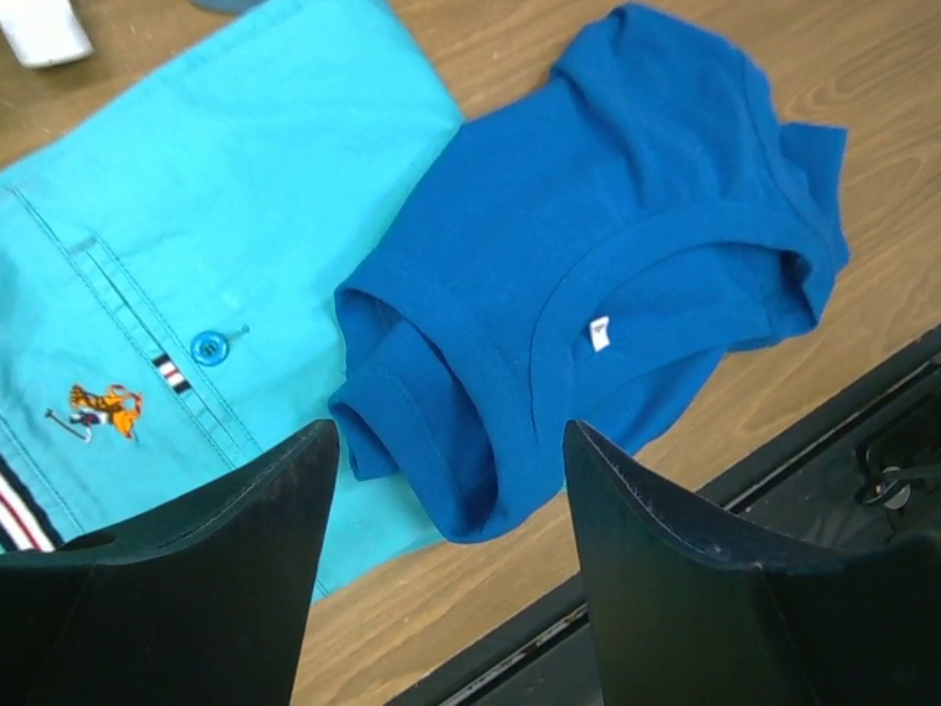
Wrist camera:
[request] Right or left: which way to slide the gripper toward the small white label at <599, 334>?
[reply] Right
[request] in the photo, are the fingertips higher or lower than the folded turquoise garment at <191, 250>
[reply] Lower
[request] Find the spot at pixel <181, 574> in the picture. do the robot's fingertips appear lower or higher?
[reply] Higher
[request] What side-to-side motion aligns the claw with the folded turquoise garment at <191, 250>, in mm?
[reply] 122 mm to the left
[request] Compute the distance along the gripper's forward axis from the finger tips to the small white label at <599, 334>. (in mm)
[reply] 115 mm
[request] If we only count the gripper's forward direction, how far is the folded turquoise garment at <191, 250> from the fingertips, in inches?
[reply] 4.9 in
